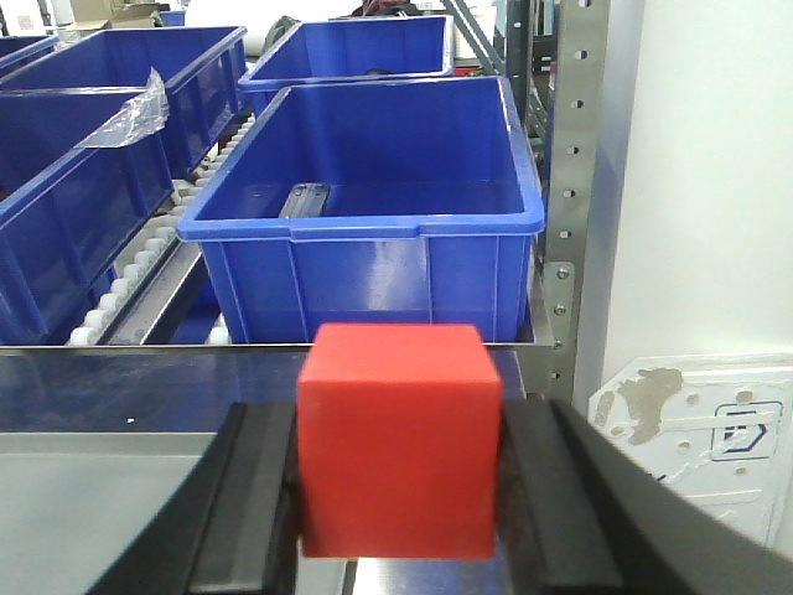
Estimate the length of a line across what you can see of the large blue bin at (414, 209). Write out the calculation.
Physical span ≈ 34.4 cm
Endpoints: (187, 211), (543, 209)
Apparent span = √((543 - 187)² + (211 - 209)²) = 356 px
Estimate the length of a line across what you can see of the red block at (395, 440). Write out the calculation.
Physical span ≈ 3.2 cm
Endpoints: (297, 440), (497, 442)
Apparent span = √((497 - 297)² + (442 - 440)²) = 200 px
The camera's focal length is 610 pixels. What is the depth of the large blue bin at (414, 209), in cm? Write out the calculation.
Depth = focal length · physical span / apparent span = 610 · 34.4 / 356 = 58.9 cm
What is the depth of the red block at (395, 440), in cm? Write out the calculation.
Depth = focal length · physical span / apparent span = 610 · 3.2 / 200 = 9.8 cm
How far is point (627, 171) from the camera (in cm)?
78.0
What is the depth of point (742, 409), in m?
0.894
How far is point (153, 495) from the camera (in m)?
0.457
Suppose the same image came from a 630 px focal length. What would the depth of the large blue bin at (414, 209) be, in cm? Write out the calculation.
Depth = focal length · physical span / apparent span = 630 · 34.4 / 356 = 60.9 cm
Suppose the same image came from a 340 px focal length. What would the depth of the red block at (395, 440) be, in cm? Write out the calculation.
Depth = focal length · physical span / apparent span = 340 · 3.2 / 200 = 5.4 cm
